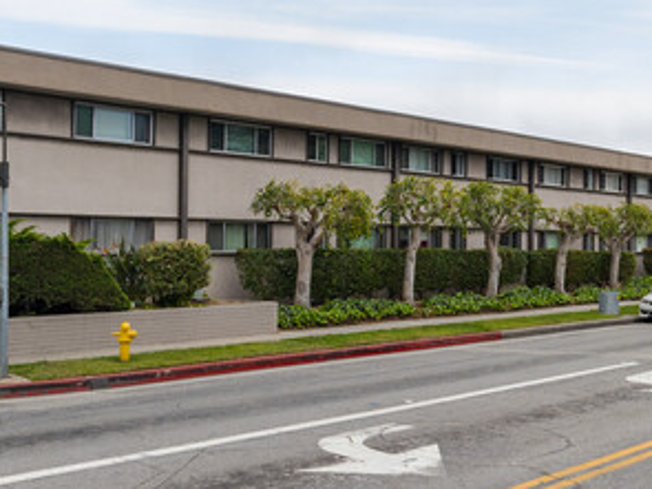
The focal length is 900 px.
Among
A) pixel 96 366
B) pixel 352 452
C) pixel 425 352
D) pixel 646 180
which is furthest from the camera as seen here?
pixel 646 180

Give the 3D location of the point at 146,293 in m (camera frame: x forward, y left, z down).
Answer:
(21.04, 4.17, 1.11)

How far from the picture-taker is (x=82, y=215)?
74.0 ft

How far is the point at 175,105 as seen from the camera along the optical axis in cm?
2389

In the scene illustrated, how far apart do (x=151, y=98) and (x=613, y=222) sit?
21339 mm

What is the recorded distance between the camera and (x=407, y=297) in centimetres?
2831

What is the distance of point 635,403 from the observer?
1256 centimetres

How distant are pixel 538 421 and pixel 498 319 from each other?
15095mm

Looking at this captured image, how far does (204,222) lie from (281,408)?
553 inches

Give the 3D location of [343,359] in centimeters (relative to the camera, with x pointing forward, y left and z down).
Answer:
(1855, -35, 231)

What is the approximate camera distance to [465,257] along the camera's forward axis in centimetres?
3272

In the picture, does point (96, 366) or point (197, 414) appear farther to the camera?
point (96, 366)

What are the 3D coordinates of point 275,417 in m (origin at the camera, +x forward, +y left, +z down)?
(11.44, 0.64, 2.14)

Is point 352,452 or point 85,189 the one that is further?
point 85,189

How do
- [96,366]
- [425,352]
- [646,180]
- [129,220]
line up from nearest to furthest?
1. [96,366]
2. [425,352]
3. [129,220]
4. [646,180]

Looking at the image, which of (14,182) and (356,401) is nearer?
(356,401)

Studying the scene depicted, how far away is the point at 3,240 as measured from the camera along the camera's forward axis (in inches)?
579

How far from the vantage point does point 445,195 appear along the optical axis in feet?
91.8

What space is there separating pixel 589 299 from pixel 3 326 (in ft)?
80.4

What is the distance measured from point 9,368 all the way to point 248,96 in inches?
505

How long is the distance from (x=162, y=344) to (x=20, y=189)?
5406mm

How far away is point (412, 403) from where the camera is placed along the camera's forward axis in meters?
12.5

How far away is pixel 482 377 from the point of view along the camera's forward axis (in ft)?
50.1
